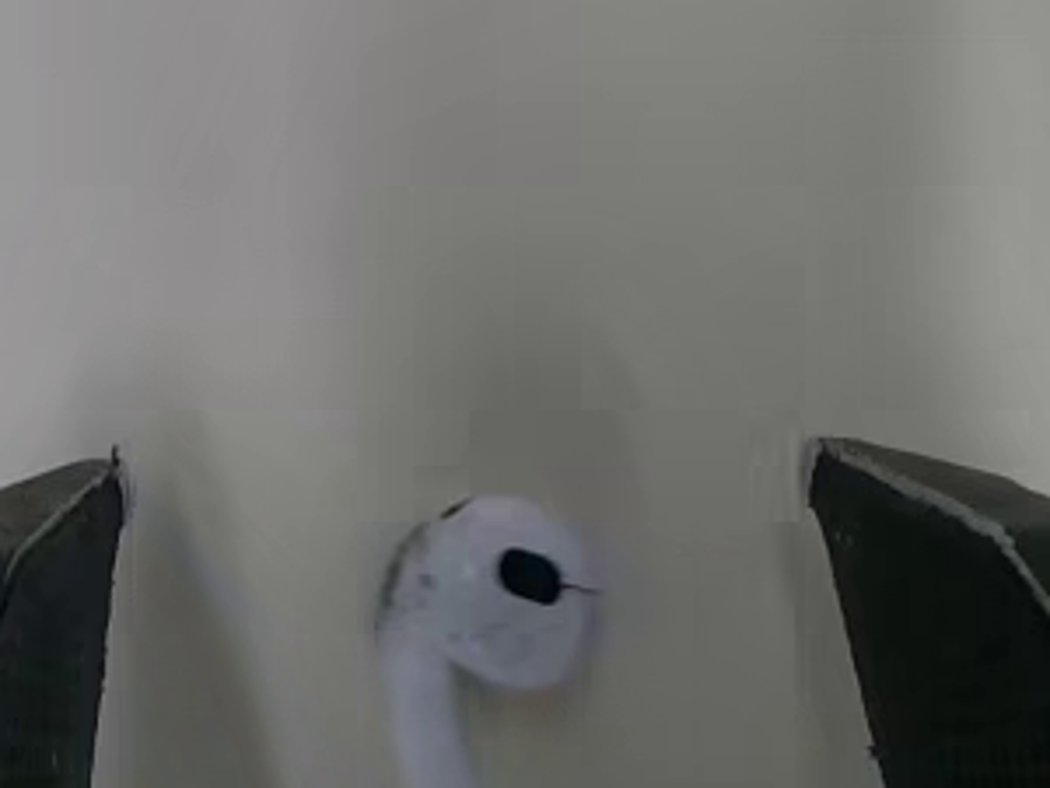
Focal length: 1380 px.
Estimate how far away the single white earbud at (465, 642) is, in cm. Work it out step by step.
Real size ~ 2.2 cm
Edge pixels: (396, 752), (547, 512)
Apparent size = sqrt((547 - 396)**2 + (752 - 512)**2) = 284 px
Distance = focal length * real size / apparent size = 1380 * 2.2 / 284 = 10.7 cm
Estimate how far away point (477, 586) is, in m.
0.104
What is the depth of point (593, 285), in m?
0.107
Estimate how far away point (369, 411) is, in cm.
10.7
